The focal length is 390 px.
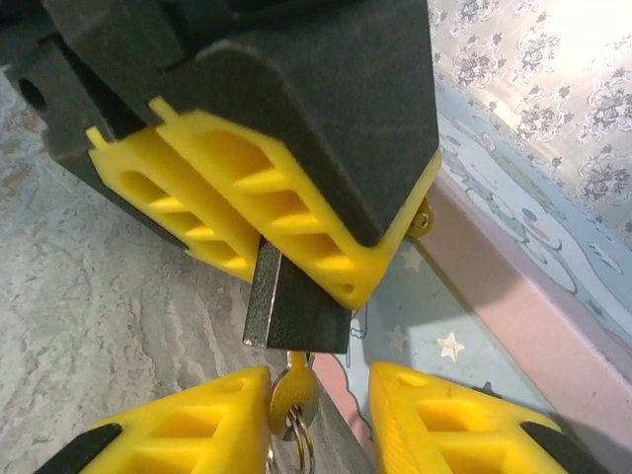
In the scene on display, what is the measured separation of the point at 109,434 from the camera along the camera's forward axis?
0.062 m

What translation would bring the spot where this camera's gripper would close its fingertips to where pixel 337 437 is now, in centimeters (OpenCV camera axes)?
(0.6, 3.3, 3.7)

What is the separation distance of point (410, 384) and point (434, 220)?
3.9cm

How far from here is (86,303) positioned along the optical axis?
0.120 metres

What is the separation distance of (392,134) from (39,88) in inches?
2.42

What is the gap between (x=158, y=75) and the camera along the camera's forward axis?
0.047 m

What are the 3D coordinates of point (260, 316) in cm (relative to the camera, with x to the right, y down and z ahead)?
(-1.2, 1.7, 8.3)

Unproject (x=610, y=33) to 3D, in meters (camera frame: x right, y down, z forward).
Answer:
(0.341, -0.238, 0.445)

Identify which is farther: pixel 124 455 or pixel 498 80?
pixel 498 80

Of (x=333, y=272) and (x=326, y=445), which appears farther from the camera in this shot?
(x=326, y=445)

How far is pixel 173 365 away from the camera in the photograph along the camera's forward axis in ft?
0.394

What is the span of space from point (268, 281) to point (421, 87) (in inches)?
2.01

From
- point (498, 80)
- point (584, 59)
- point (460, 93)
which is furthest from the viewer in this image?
point (460, 93)

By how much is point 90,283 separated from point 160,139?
82 mm

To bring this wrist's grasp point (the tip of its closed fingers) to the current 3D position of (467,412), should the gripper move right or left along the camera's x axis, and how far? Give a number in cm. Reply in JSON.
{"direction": "right", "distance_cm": 2.7}

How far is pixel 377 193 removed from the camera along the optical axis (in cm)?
6.2

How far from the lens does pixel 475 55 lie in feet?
1.792

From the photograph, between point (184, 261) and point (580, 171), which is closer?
point (184, 261)

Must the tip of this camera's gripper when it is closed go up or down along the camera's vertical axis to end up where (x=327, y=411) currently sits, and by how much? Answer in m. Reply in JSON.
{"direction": "down", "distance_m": 0.026}

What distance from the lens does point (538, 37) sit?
49.2 centimetres

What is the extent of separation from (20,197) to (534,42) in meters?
0.581

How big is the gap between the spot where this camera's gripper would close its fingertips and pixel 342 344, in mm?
11

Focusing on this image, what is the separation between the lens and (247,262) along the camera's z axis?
0.306 ft

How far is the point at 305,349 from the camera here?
0.087 m

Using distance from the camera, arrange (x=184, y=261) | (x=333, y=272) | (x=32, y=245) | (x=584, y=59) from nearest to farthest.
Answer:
(x=333, y=272), (x=32, y=245), (x=184, y=261), (x=584, y=59)

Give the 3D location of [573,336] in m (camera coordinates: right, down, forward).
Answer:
(0.052, 0.020, 0.078)

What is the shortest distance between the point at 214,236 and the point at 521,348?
7.3 cm
